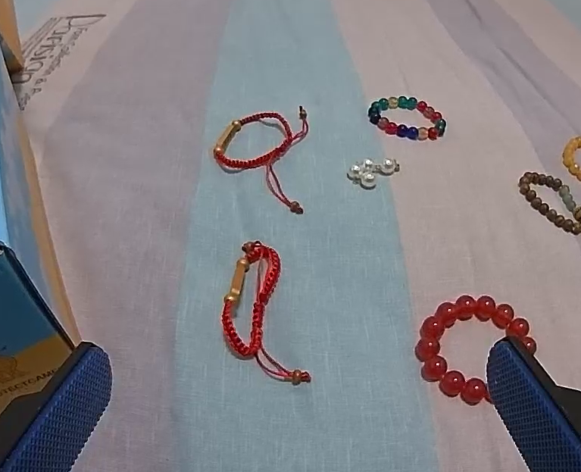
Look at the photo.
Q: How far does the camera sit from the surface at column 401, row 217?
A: 322 mm
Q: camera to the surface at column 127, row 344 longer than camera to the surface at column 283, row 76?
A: no
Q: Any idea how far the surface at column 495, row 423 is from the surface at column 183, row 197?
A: 254 mm
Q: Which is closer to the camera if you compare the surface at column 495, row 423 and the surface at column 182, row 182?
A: the surface at column 495, row 423
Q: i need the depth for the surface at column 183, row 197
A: 328 mm
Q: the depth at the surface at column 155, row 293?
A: 278 mm
